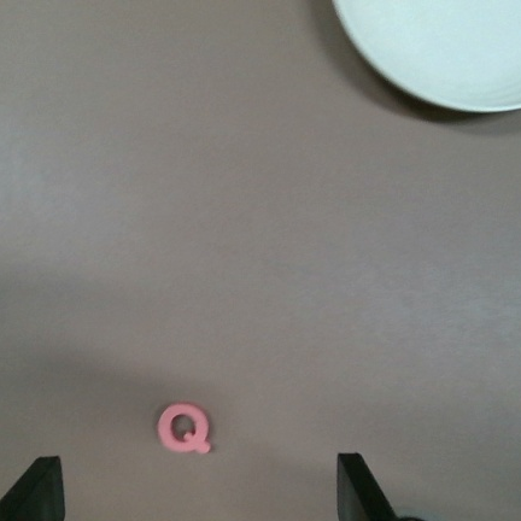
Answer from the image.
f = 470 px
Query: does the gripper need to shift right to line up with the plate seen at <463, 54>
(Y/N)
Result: Y.
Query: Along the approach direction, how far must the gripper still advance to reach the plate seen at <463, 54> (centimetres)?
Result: Approx. 17.2 centimetres.
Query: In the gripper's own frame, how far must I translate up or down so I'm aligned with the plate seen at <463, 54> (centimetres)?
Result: Up 20.1 centimetres.
